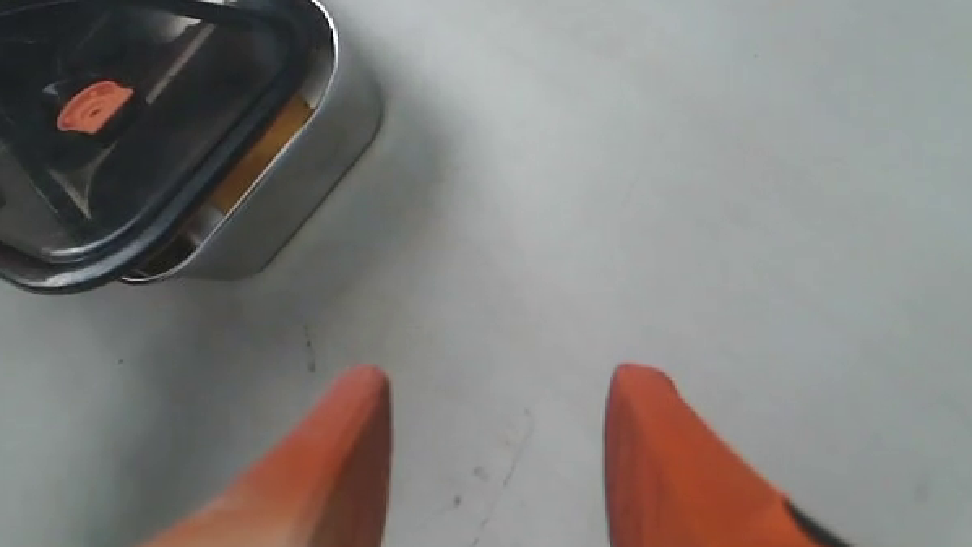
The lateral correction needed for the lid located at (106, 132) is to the left.
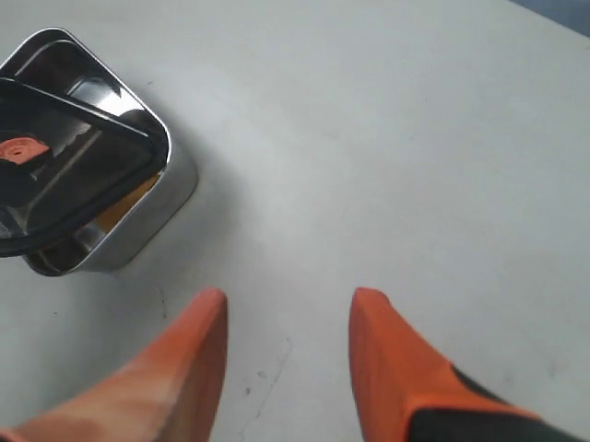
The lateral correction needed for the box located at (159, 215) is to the left.
